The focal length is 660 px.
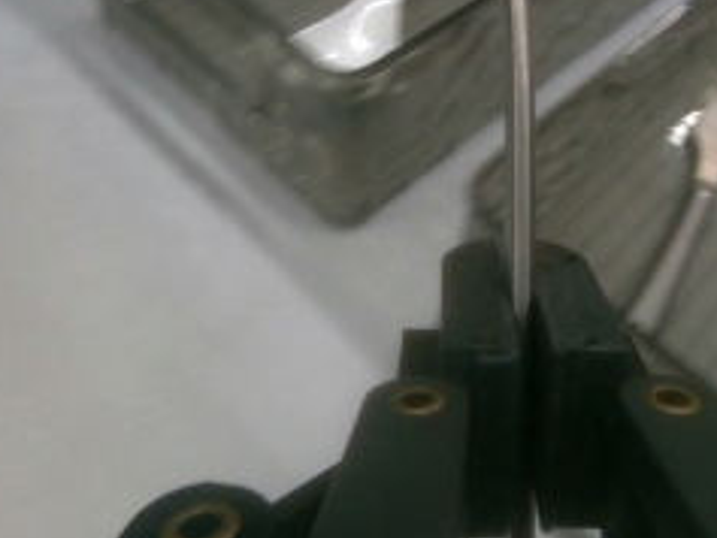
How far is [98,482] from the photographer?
7.64 inches

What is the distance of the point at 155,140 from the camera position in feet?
0.83

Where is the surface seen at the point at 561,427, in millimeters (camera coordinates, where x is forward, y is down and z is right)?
(75, 19, 24)

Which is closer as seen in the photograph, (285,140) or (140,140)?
(285,140)

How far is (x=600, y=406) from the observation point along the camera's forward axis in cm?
7.3

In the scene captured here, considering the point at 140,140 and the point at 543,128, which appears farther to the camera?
the point at 140,140

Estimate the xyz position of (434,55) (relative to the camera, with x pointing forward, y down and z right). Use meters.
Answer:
(0.188, -0.062, 0.022)

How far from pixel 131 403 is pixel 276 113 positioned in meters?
0.10

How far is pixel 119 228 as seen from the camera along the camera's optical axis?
23.4 centimetres

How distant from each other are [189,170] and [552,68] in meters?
0.15

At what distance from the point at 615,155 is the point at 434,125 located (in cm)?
8.6

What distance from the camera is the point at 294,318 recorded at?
220mm

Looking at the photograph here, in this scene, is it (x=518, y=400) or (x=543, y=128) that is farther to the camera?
(x=543, y=128)

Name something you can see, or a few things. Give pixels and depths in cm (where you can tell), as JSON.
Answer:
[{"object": "thin metal handle", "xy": [518, 107]}, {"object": "metal utensil", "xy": [715, 164], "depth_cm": 25.7}]

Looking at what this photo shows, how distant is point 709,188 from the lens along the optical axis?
25.1 centimetres

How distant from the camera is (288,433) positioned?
0.20 meters

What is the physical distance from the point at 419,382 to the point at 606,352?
22mm

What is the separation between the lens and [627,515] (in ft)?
0.23
